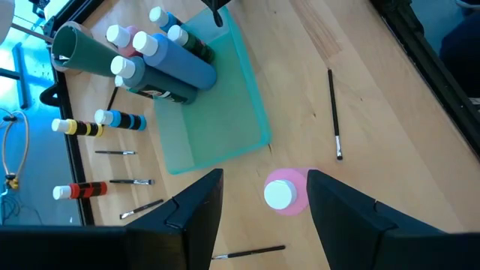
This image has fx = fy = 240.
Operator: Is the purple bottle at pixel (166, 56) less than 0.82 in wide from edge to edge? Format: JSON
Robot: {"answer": false}
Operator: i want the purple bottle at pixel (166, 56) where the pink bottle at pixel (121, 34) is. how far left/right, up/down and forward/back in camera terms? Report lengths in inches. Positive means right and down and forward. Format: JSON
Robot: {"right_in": -2.8, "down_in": -1.4, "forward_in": 0.3}
